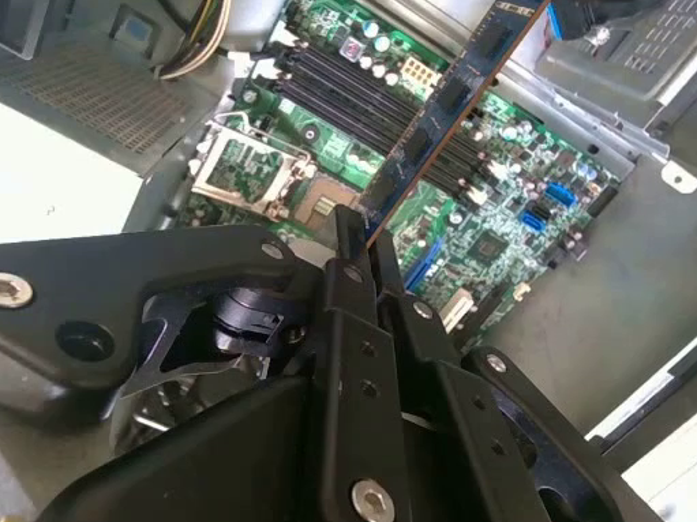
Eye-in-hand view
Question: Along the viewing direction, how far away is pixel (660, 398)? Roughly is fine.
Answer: From the viewpoint of this photo, pixel (660, 398) is 25 cm away.

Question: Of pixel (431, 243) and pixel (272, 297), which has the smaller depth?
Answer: From the camera's viewpoint, the closer of pixel (431, 243) and pixel (272, 297) is pixel (272, 297).

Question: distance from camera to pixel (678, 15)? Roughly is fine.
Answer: The z-distance from the camera to pixel (678, 15) is 22 cm.

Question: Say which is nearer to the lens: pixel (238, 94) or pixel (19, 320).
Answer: Pixel (238, 94) and pixel (19, 320) differ in depth, and the closer of them is pixel (19, 320).

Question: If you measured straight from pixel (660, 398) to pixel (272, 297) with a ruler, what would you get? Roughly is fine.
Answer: A string stretched from pixel (660, 398) to pixel (272, 297) would measure 22 cm.

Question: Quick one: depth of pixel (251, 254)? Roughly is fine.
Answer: Seen from the camera, pixel (251, 254) lies at a depth of 11 cm.

